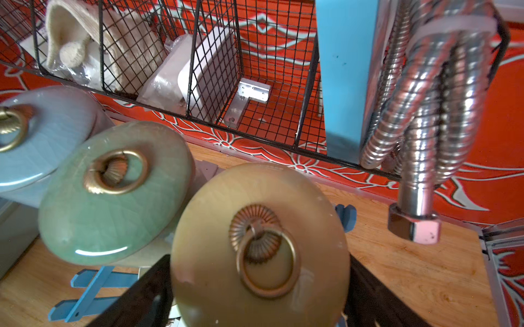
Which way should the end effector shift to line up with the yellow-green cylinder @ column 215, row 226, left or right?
left
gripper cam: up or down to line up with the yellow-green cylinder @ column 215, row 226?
up
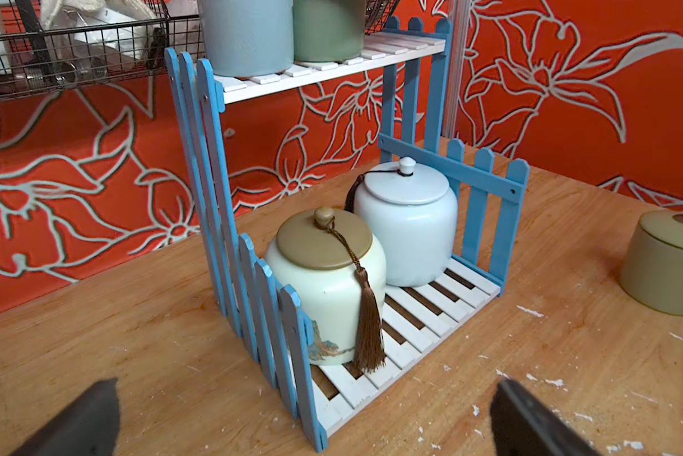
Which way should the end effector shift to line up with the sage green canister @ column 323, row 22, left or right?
right
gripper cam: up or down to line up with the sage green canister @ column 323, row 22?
up
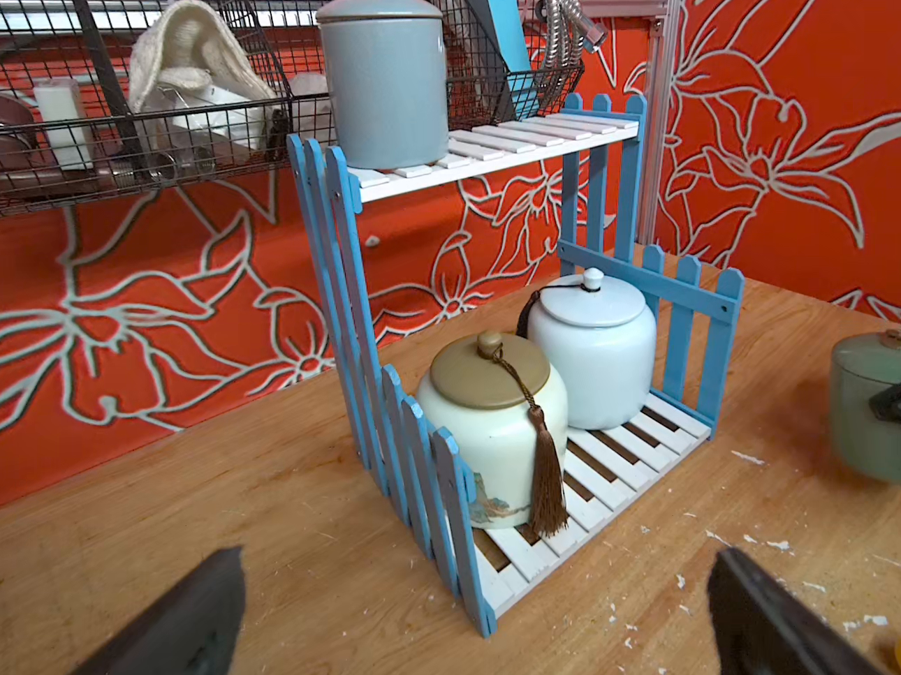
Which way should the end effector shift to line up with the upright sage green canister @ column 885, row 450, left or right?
right
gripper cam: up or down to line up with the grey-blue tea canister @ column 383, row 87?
up
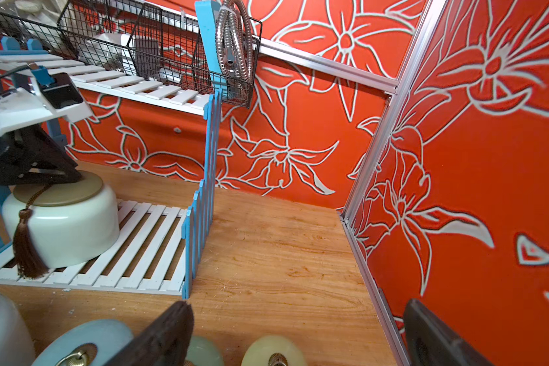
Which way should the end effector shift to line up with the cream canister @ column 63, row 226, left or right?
left
